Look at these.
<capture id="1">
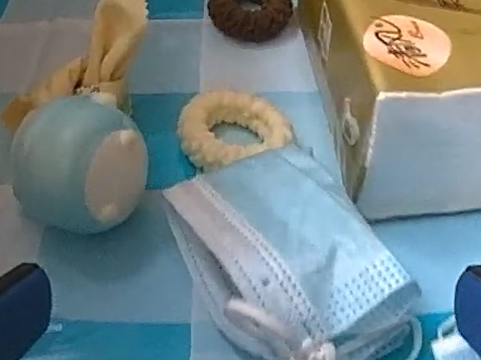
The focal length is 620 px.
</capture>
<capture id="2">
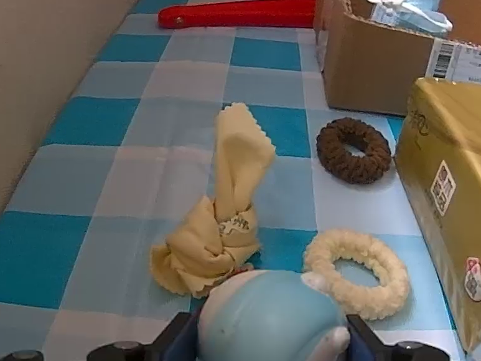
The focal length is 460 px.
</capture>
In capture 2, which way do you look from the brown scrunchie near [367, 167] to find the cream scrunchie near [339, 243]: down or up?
Down.
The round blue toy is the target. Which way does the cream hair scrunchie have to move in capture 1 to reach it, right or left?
Left.
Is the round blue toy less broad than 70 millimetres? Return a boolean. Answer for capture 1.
True
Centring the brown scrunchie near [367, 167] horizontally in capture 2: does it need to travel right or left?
Left.
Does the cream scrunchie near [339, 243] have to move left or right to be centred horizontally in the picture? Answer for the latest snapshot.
Left.
